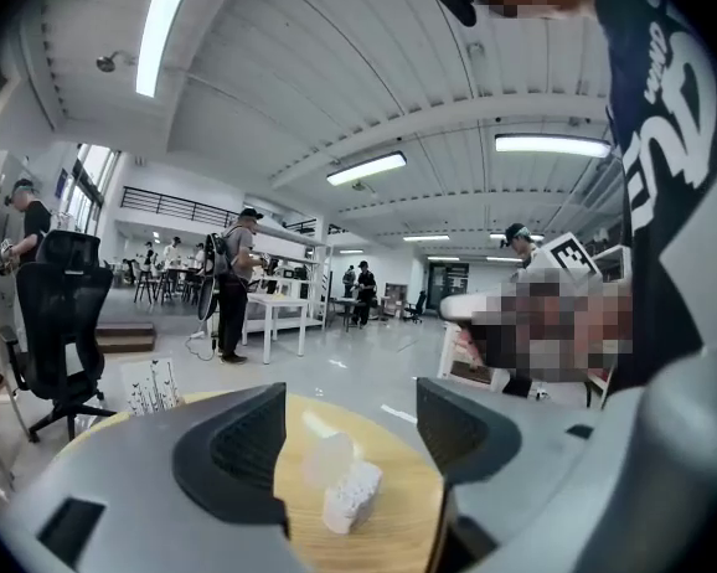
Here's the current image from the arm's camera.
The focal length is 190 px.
Q: Tell me how far it is between the point at column 382, row 344 and the point at column 395, row 373. (Unit: feet) Return JSON.
A: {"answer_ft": 4.0}
Q: Between the point at column 382, row 344 and the point at column 470, row 226, which is at greater depth? Return JSON.
A: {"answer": "point at column 470, row 226"}
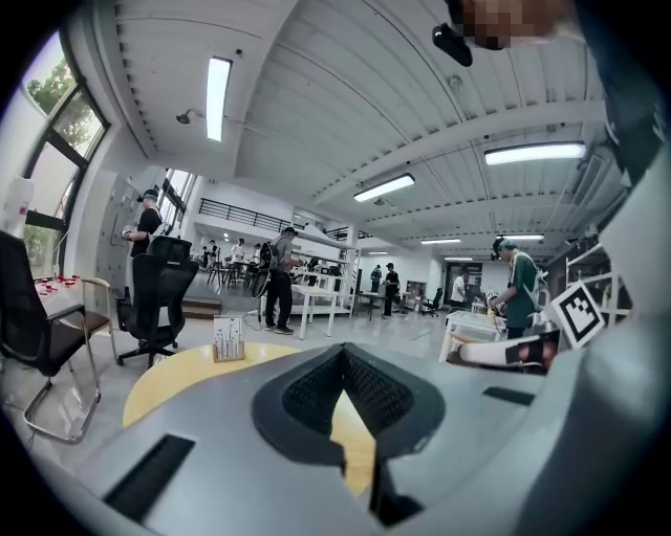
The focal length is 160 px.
Q: Tell me how far it is between the point at column 473, row 225 and the point at column 209, row 163. (Unit: feet) Return JSON.
A: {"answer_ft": 21.4}
Q: Between the point at column 383, row 123 and the point at column 349, row 196, which is at greater depth? Return JSON.
A: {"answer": "point at column 349, row 196"}
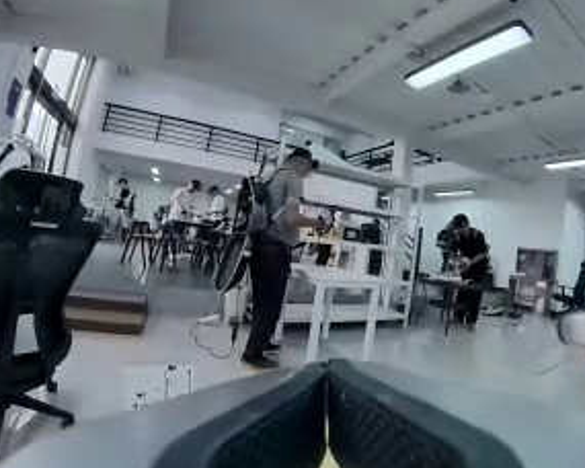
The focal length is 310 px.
Q: Tell me how far it is between the point at column 561, row 161 and the point at column 438, row 40. (Unit: feet) Return JSON.
A: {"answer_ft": 9.6}
Q: Between the point at column 169, row 388 and the point at column 555, row 48, which is at greater depth? Return JSON.
A: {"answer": "point at column 555, row 48"}
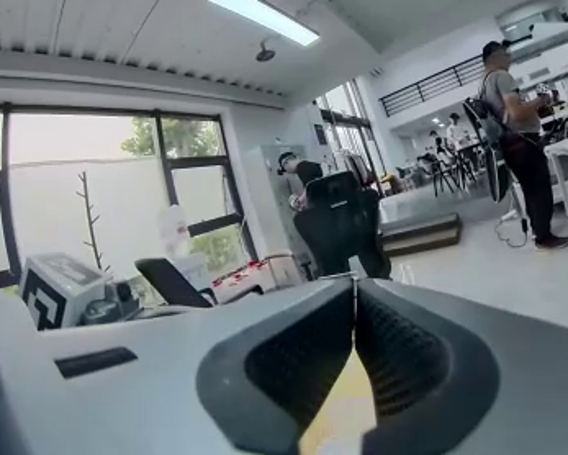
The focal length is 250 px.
Q: Tell me how far it is between the point at column 347, row 262 and the point at column 262, row 118. (Unit: feet) Return JSON.
A: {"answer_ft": 10.3}
Q: Between the point at column 262, row 118 and the point at column 482, row 233, which is at greater depth? Return JSON.
A: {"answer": "point at column 262, row 118"}
